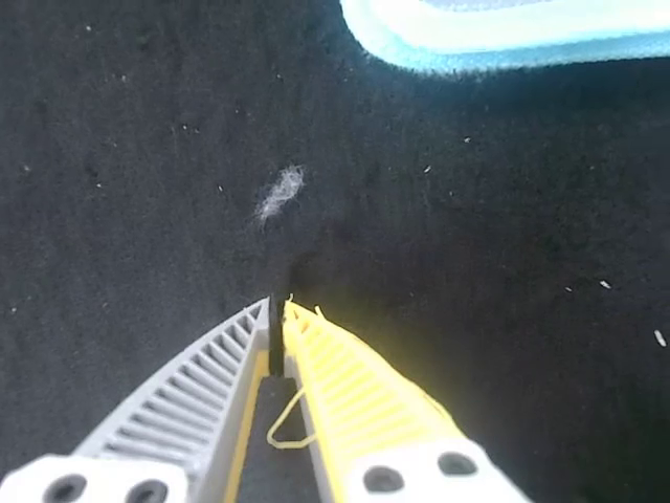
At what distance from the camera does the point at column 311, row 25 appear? 14.3 centimeters.
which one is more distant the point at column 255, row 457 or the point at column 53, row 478 The point at column 255, row 457.
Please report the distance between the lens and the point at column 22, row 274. 14.4 centimeters.
